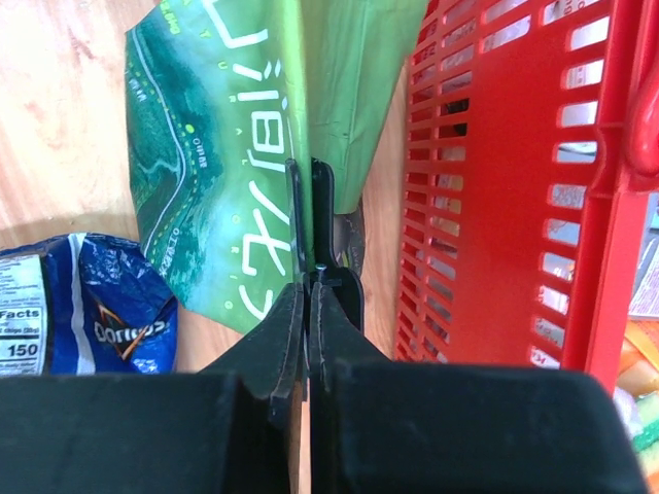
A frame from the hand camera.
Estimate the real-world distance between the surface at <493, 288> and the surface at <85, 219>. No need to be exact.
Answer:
About 28 centimeters apart.
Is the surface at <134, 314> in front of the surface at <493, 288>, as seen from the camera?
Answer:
No.
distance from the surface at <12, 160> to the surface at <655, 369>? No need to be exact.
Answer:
I get 48 centimeters.
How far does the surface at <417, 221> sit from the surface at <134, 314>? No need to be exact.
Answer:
That's roughly 22 centimeters.
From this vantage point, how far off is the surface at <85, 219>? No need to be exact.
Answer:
Its depth is about 32 centimeters.
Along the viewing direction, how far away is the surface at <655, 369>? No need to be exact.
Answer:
33 centimeters or so.
